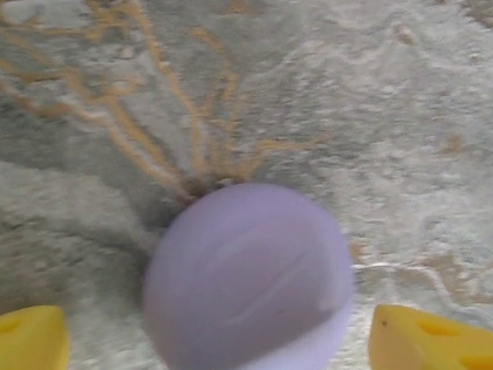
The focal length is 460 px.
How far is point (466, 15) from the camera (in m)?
0.143
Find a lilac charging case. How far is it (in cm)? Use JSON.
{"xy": [247, 295], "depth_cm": 9.3}
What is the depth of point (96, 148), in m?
0.097
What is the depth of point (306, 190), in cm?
12.1
